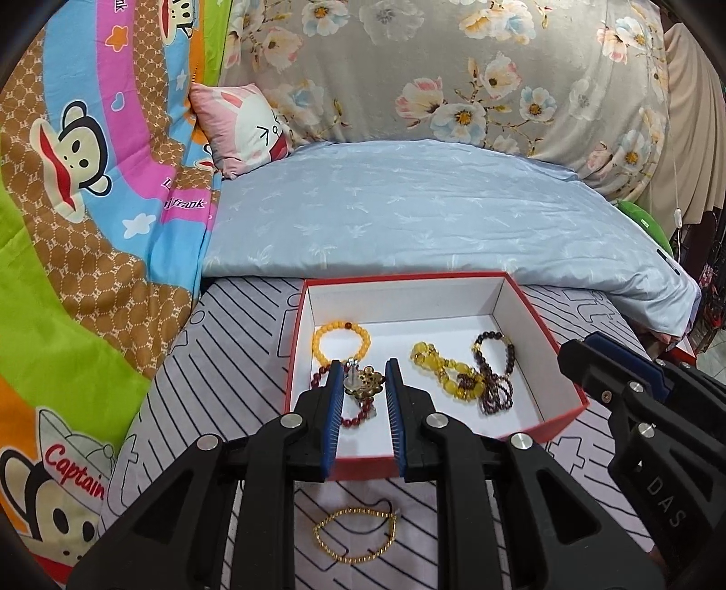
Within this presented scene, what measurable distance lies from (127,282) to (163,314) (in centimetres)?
7.2

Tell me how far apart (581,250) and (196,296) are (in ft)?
2.189

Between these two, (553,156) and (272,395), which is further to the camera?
(553,156)

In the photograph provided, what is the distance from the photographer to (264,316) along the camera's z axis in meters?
0.329

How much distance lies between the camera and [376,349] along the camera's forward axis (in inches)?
11.41

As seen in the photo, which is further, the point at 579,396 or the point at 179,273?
the point at 179,273

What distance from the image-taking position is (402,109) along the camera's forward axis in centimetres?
86.3

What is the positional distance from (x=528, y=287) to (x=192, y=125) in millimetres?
903

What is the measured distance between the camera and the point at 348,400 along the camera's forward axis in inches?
9.50

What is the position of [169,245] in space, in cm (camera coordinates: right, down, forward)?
(-30.8, -7.9, 36.3)

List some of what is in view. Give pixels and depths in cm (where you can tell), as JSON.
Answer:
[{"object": "red box", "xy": [563, 420], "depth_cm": 15.2}, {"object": "gold bead bracelet", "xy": [354, 536]}, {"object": "cartoon monkey blanket", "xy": [82, 204]}, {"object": "gold flower earring", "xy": [365, 384]}, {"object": "orange bead bracelet", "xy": [340, 341]}, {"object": "light blue quilt", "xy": [409, 213], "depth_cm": 48.0}]

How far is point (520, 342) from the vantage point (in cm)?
26.3

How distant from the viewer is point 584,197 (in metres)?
0.704

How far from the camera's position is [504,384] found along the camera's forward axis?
0.240 meters

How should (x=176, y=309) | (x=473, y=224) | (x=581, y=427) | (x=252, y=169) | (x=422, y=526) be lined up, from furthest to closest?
(x=252, y=169), (x=473, y=224), (x=176, y=309), (x=581, y=427), (x=422, y=526)

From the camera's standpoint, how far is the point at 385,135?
0.949 m

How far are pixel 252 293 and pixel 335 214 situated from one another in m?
0.203

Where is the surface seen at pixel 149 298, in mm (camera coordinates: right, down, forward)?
(-317, 6, 327)
